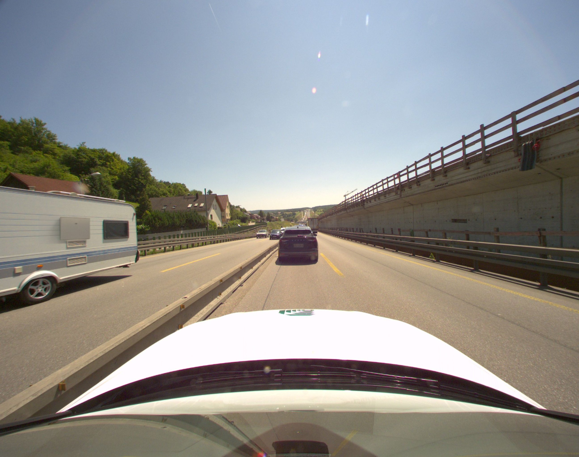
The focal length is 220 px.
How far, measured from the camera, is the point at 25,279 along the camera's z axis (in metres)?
4.49

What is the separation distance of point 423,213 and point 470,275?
11443 millimetres

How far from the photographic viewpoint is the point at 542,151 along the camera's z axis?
7.68 m

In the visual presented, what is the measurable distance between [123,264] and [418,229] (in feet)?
61.9

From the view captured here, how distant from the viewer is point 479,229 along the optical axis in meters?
11.7

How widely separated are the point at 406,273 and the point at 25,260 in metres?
9.51

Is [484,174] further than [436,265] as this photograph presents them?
Yes

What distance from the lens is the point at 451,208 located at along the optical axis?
13710 mm

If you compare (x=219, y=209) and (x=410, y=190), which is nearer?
(x=410, y=190)

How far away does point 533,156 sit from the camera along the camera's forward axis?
303 inches

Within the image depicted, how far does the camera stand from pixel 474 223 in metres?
12.0

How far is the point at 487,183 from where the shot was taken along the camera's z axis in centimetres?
1040

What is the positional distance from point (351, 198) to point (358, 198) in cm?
408

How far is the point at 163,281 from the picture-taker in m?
6.47

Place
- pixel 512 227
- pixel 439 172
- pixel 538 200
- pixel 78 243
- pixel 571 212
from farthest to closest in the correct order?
pixel 439 172 → pixel 512 227 → pixel 538 200 → pixel 571 212 → pixel 78 243

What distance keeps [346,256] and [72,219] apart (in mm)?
10332

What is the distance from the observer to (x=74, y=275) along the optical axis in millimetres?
5482

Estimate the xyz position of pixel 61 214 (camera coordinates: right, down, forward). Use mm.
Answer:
(-5565, -289, 5206)

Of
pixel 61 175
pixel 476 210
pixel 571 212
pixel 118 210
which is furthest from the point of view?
pixel 61 175

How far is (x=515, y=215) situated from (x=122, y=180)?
282ft

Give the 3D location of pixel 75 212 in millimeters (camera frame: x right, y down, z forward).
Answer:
(-5568, -369, 5529)

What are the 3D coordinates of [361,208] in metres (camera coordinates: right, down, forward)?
(9.16, -2.45, 29.42)

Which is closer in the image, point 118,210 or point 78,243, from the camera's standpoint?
point 78,243
